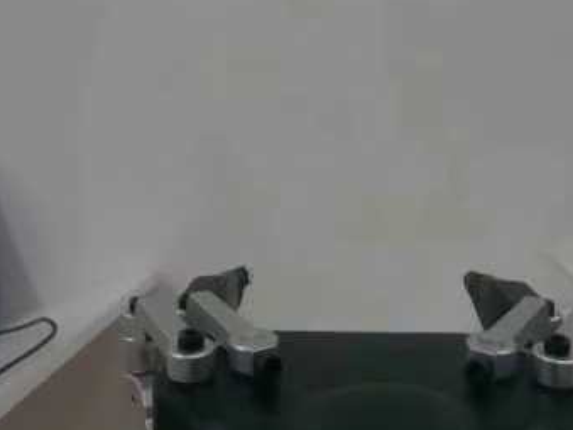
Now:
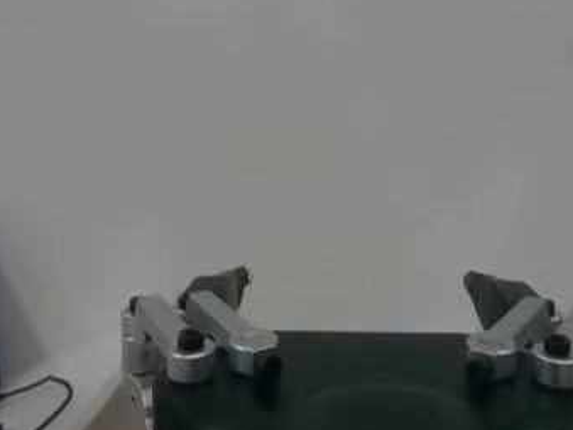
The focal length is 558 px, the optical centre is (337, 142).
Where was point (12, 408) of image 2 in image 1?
[1, 342]
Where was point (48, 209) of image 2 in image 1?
[52, 164]
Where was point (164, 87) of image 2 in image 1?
[170, 55]
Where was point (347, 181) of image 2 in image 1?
[337, 159]
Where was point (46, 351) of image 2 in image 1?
[41, 299]
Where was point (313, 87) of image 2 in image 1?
[311, 65]
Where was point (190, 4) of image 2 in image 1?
out of view
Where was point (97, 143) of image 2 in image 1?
[103, 104]
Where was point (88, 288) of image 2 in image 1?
[84, 243]
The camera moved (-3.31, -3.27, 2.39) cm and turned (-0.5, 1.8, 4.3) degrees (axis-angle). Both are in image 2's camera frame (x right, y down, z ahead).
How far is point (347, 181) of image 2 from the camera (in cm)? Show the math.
Match in image 1: (337, 159)
Lens distortion: small
Corrected for the turn = (337, 159) rotated by (0.5, -1.8, -4.3) degrees = (321, 155)
Parallax in x = 321 − 347 = -26 px
Pixels from centre = 321 − 337 = -16 px
Depth = (focal length × move right − pixels from centre × move ahead) / parallax = (558 × (-3.31) − (-16) × 2.39) / (-26) = (-1846.98 − (-38.24)) / (-26) = -1808.74 / (-26) = 69.6 cm
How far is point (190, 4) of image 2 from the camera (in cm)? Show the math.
Match in image 1: out of view, so can't triangulate
Depth by eye ≈ 67.8 cm
